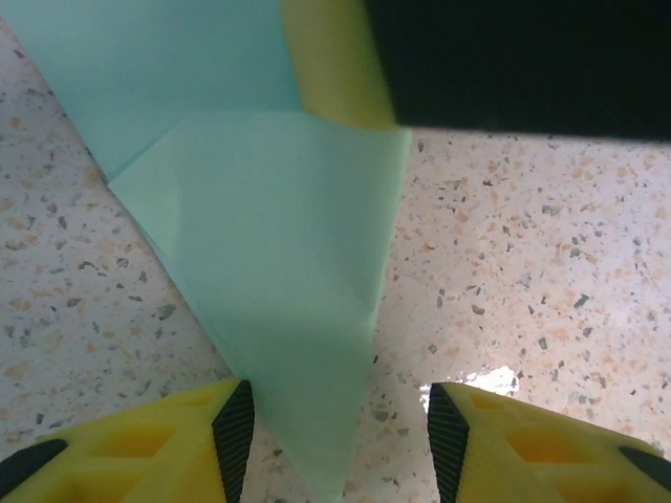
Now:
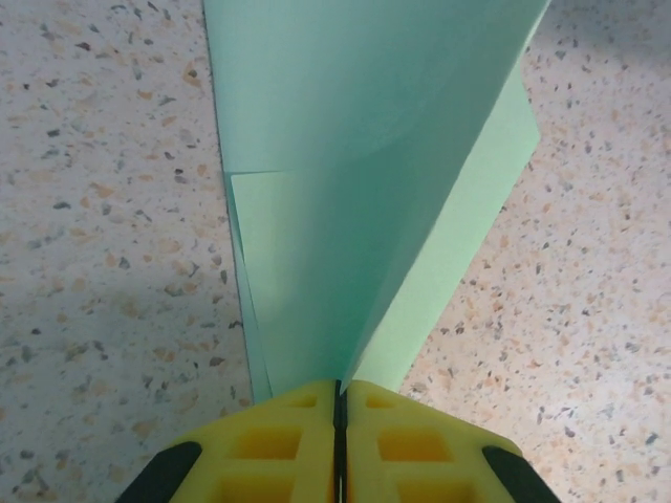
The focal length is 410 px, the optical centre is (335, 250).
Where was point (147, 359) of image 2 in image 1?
[5, 312]
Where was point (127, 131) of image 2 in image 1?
out of view
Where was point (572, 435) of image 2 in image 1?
[482, 312]
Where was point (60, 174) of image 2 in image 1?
out of view
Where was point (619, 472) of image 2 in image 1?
[542, 340]
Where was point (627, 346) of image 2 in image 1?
[545, 210]
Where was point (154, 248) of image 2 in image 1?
out of view
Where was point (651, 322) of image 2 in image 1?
[575, 178]
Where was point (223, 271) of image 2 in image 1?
[61, 218]
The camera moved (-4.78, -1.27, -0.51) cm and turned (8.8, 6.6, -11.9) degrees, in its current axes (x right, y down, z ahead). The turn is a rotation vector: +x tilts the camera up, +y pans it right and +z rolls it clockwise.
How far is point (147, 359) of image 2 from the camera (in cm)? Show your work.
Same point in image 1: (5, 312)
Lens distortion: small
Corrected for the turn = (5, 312) rotated by (-8.8, -6.6, 11.9) degrees = (-105, 303)
Shift in x = -105 - 147 = -252 px
Pixels from centre = -105 - 335 = -440 px
Depth = (focal length * move right - pixels from centre * move ahead) / shift = (410 * (-4.78) - (-440) * (-0.51)) / (-252) = (-1959.8 - 224.4) / (-252) = -2184.2 / (-252) = 8.7 cm
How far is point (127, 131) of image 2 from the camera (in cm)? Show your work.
Same point in image 1: out of view, so can't triangulate
Depth by eye ≈ 9.1 cm
